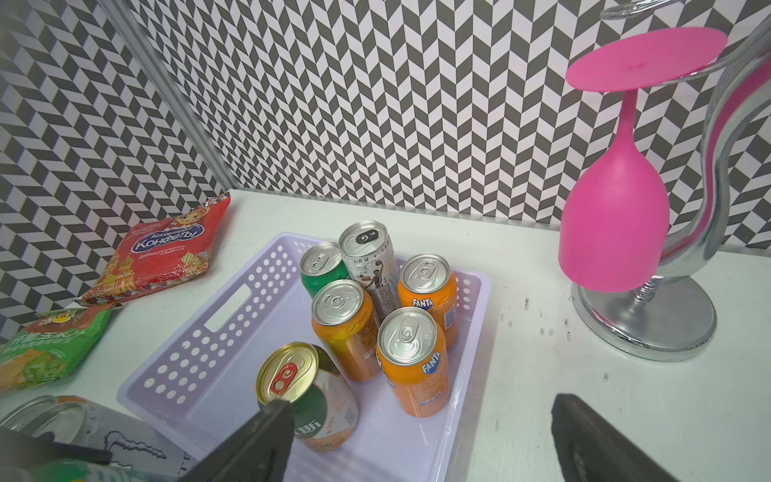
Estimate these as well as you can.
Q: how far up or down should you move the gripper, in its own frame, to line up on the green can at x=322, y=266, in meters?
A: down by 0.066m
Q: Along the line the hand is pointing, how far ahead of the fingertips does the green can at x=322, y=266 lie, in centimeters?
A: 20.9cm
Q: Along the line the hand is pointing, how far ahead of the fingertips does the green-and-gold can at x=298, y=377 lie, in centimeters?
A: 9.8cm
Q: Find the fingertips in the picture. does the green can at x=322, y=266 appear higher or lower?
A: higher
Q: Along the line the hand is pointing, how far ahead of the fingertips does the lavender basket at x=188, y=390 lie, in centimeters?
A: 16.5cm
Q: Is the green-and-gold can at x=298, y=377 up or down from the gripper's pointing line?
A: down
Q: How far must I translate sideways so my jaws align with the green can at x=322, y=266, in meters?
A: left by 0.099m
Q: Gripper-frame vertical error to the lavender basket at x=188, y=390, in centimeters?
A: down by 20.8cm
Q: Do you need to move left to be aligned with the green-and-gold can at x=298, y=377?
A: yes
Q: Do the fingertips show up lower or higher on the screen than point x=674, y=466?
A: higher
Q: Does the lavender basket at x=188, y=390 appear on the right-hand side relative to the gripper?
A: no
